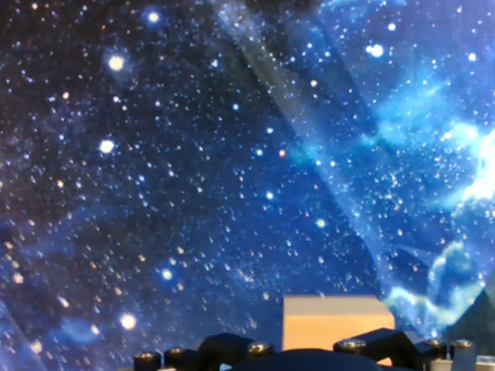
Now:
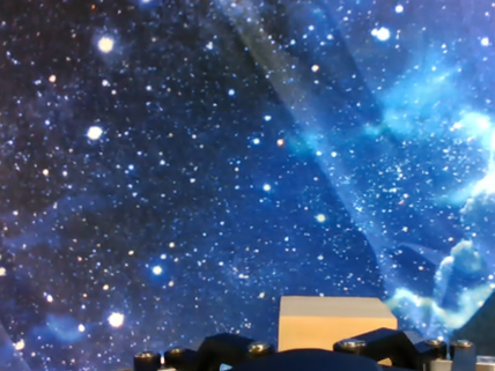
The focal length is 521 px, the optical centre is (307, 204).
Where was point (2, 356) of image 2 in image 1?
[20, 358]
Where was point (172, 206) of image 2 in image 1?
[181, 214]
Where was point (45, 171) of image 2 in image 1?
[60, 183]
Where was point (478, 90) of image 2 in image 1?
[466, 102]
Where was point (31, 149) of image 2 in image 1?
[46, 163]
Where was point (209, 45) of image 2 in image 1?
[214, 63]
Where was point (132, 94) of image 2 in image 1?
[142, 109]
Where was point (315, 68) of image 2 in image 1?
[313, 83]
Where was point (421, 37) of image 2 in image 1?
[412, 54]
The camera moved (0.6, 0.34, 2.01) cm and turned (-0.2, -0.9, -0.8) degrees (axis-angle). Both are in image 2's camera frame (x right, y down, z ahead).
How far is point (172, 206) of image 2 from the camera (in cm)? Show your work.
Same point in image 1: (181, 214)
Lens distortion: small
Corrected for the turn = (181, 214) rotated by (0.2, 0.9, 0.8) degrees = (190, 210)
Shift in x = 190 - 172 = 18 px
Pixels from centre = 190 - 307 = -117 px
Depth = (focal length × move right - pixels from centre × move ahead) / shift = (521 × 0.6 - (-117) × 2.01) / 18 = (312.6 - (-235.17)) / 18 = 547.77 / 18 = 30.4 cm
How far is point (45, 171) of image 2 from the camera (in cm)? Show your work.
Same point in image 1: (60, 183)
Lens distortion: small
Corrected for the turn = (60, 183) rotated by (0.2, 0.9, 0.8) degrees = (70, 178)
Shift in x = 70 - 45 = 25 px
Pixels from centre = 70 - 307 = -237 px
Depth = (focal length × move right - pixels from centre × move ahead) / shift = (521 × 0.6 - (-237) × 2.01) / 25 = (312.6 - (-476.37)) / 25 = 788.97 / 25 = 31.6 cm
